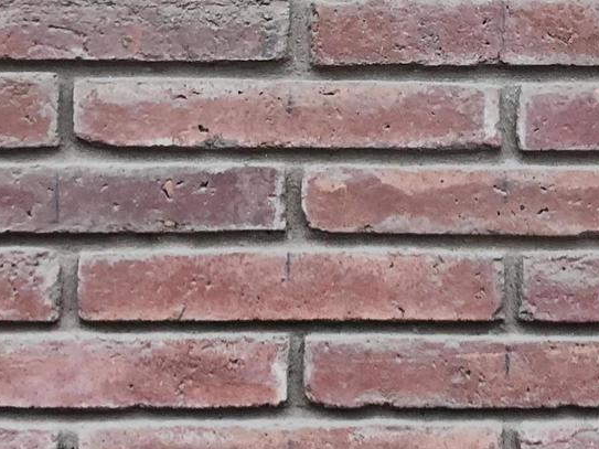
Between the red brick at pixel <284, 115> and the spot at <451, 3>, what's the distance? Measure in centimetres.
11 cm
The spot at <534, 245> to the spot at <214, 224>, how far? Measure in centimetres.
18 cm
The spot at <451, 3> — depth? Measure in centimetres.
75 cm
please estimate depth for the red brick at pixel <284, 115>
Measure in centimetres.
75 cm
I'd like the distance from the camera to the spot at <534, 245>. Measure in centimetres.
75 cm
